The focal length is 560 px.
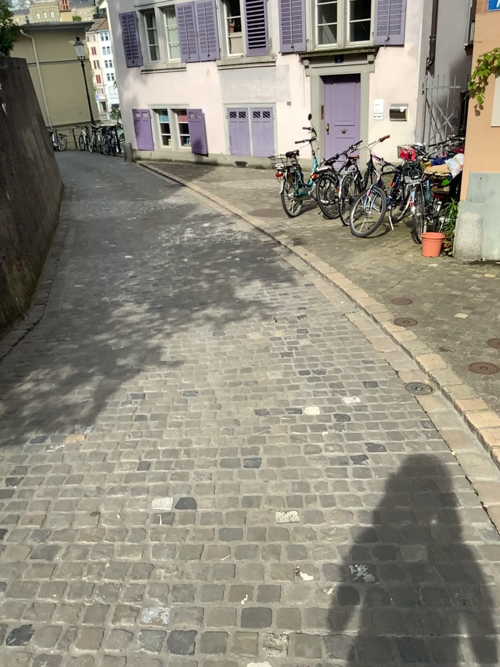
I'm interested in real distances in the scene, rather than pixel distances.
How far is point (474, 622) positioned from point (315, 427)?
135 cm

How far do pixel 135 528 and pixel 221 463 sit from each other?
577mm

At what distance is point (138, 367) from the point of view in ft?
12.8

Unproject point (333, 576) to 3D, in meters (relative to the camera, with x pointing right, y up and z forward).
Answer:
(0.31, -0.91, 2.03)

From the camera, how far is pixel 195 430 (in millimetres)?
3064

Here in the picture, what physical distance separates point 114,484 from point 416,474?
4.64ft

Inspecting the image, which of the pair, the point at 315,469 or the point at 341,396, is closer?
the point at 315,469

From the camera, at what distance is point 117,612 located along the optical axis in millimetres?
1892

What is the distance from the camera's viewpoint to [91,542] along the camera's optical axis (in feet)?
7.31

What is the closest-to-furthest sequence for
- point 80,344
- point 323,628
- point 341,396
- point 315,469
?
point 323,628 → point 315,469 → point 341,396 → point 80,344

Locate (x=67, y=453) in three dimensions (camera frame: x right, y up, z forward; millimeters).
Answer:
(-930, -652, 2865)

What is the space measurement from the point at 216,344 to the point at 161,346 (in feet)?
1.36

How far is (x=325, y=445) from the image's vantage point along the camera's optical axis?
2.88 metres

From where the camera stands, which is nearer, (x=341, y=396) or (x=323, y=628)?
(x=323, y=628)

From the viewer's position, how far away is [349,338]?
421 cm

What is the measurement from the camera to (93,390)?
356cm

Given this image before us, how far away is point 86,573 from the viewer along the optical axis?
206cm

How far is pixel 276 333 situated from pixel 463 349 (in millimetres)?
1378

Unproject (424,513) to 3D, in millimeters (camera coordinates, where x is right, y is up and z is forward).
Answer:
(739, -787, 2348)

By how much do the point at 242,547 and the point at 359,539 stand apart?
0.46 m

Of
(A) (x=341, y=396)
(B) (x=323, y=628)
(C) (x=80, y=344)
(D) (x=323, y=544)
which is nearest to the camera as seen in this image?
(B) (x=323, y=628)

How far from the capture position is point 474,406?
3.15 meters
